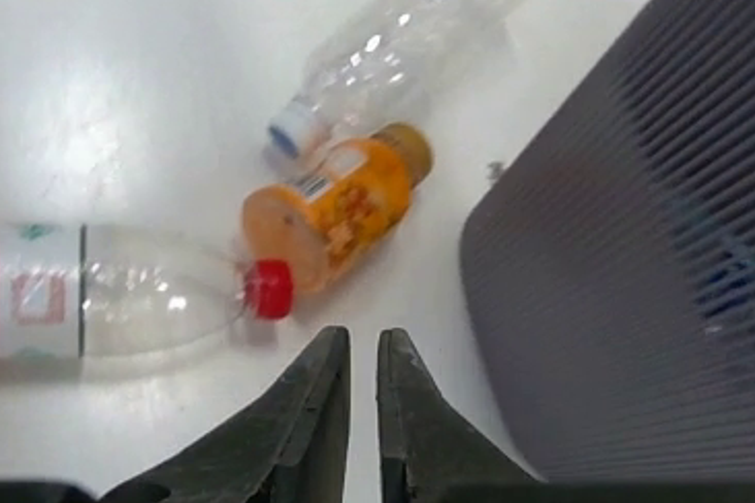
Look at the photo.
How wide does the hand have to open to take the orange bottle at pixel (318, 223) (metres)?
0.053 metres
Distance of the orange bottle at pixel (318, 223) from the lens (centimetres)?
40.3 centimetres
